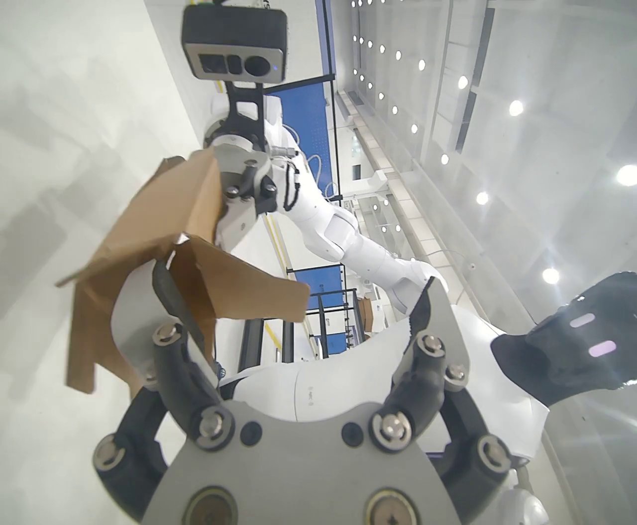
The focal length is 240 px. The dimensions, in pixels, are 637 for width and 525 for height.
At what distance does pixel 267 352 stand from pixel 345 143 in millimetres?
6139

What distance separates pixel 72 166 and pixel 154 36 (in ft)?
1.165

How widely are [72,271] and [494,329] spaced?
0.685m

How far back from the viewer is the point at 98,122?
0.283 m

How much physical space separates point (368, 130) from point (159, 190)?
8.045 metres

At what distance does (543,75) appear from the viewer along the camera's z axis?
2.808m

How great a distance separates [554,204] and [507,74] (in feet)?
6.804

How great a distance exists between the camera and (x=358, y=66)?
6.594m

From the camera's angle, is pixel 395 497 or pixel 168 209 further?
pixel 168 209

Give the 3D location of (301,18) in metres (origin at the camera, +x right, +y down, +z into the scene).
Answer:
(-0.026, -2.304, 2.066)

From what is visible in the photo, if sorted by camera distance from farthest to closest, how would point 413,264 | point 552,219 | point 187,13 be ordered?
point 552,219 > point 413,264 > point 187,13

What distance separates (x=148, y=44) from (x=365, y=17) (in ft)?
26.483

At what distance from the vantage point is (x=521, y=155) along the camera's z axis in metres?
3.398

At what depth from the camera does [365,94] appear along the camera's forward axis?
6.972m

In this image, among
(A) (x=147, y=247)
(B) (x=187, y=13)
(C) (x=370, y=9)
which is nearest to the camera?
(A) (x=147, y=247)

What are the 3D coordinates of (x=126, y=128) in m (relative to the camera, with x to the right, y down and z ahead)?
(-0.260, -0.202, 0.330)

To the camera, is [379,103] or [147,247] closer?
[147,247]

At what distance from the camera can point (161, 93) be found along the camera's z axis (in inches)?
16.77

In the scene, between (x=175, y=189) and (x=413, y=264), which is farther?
(x=413, y=264)

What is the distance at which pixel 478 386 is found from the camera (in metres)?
0.369

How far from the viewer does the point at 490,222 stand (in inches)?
164.25

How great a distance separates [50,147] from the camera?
0.719 feet

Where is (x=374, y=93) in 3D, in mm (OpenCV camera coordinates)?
(2012, -5001, 6657)
